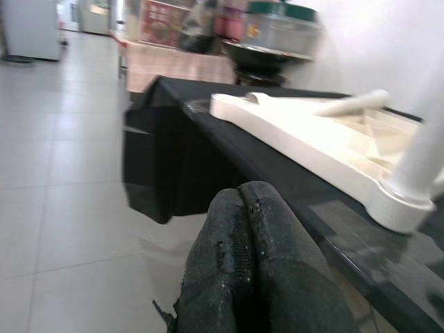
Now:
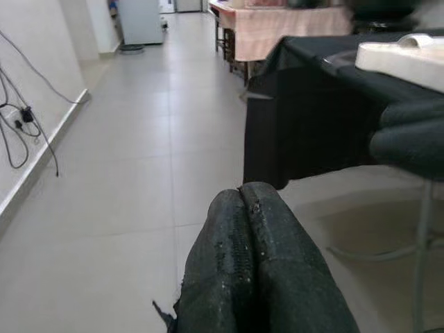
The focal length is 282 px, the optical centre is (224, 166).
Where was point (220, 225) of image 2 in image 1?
on the gripper
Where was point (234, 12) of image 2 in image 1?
[125, 44]
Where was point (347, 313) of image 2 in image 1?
on the gripper
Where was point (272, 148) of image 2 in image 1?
[150, 181]
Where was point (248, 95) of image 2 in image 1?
[125, 128]
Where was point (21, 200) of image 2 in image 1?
out of view
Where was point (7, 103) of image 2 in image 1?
out of view
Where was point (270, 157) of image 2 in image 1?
[148, 190]
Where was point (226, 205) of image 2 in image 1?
on the gripper
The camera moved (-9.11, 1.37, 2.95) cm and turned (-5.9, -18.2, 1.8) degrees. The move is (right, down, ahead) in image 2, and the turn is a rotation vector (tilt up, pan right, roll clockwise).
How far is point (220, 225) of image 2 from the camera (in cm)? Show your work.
Same point in image 1: it moves with the camera, so can't triangulate
Estimated depth ≈ 7.0 cm
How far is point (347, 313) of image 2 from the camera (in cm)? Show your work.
Same point in image 1: it moves with the camera, so can't triangulate
Estimated depth ≈ 6.3 cm
